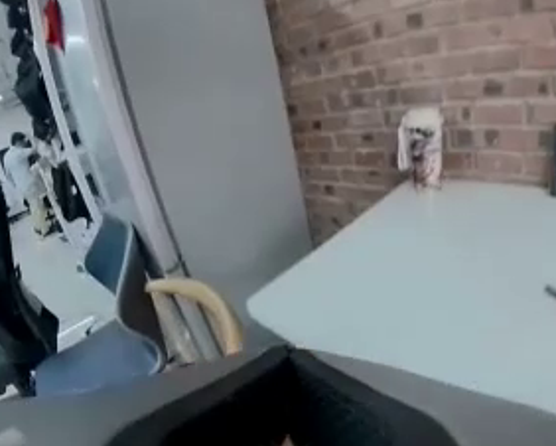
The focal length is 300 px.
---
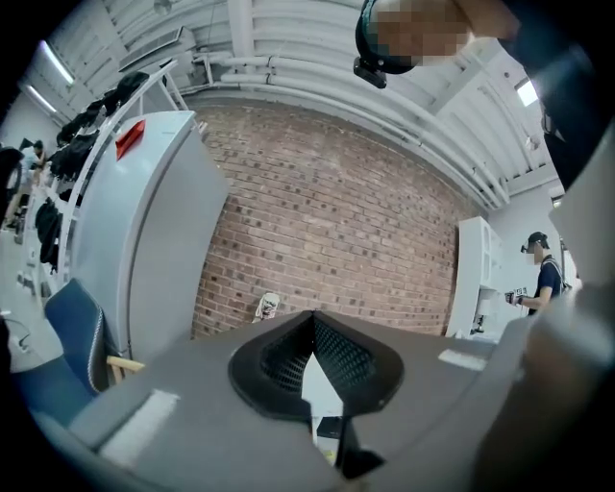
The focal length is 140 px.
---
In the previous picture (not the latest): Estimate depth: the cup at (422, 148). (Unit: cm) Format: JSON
{"answer_cm": 59.6}
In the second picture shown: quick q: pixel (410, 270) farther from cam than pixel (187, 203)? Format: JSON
{"answer": true}
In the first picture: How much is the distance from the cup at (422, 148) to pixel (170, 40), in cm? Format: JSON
{"answer_cm": 62.9}
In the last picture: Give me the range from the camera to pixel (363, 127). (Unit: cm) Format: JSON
{"answer_cm": 112.0}
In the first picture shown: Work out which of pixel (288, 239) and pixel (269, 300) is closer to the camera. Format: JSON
{"answer": "pixel (269, 300)"}
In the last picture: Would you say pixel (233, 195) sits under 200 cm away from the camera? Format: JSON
{"answer": true}
